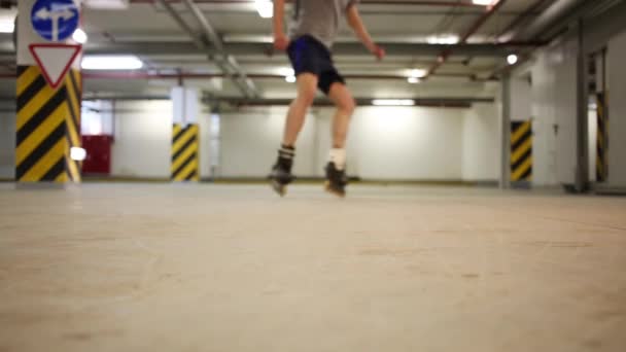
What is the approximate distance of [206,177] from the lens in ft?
55.0

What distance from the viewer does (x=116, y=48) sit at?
958 cm

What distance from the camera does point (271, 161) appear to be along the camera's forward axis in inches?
707

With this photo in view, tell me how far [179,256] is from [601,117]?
8.20 metres

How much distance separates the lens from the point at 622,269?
808mm

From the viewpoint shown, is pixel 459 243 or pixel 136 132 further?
pixel 136 132

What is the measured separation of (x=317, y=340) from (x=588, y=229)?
128 cm

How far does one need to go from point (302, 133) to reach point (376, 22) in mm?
8293

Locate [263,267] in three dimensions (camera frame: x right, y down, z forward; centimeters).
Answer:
(-8, 15, 82)

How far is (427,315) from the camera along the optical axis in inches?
20.9

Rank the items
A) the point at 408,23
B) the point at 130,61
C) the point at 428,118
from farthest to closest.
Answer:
1. the point at 428,118
2. the point at 130,61
3. the point at 408,23

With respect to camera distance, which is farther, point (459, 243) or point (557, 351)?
point (459, 243)

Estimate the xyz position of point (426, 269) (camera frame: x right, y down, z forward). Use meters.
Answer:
(0.19, 0.15, 0.80)

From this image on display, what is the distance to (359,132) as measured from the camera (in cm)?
1730

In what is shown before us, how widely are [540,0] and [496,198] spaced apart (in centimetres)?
574

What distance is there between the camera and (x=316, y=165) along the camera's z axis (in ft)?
57.3

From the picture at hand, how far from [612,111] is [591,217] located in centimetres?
512

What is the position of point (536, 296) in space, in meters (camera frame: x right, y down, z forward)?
(0.28, 0.15, 0.61)

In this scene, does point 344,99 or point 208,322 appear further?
point 344,99

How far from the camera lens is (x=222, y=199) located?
123 inches

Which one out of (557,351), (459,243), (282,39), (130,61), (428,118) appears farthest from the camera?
(428,118)

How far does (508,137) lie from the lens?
11664 millimetres

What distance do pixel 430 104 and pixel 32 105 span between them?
13.5 m
